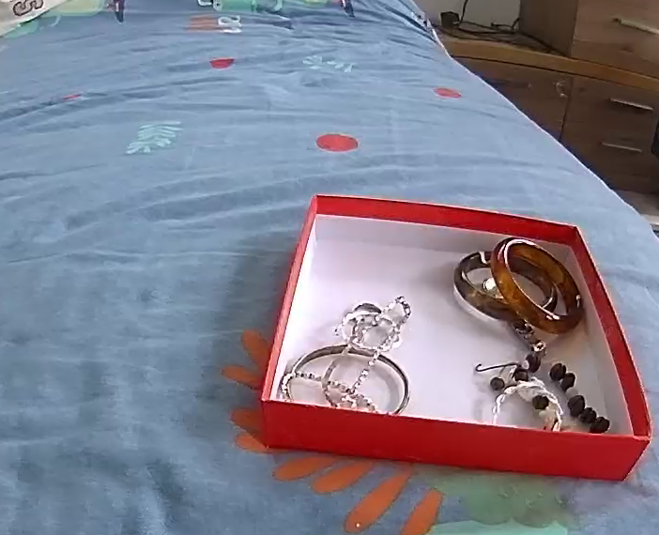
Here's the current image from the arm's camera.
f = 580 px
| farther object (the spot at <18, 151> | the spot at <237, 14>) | spot at <237, 14> |
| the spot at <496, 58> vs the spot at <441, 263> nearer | spot at <441, 263> |
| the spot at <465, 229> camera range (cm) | 43.3 |
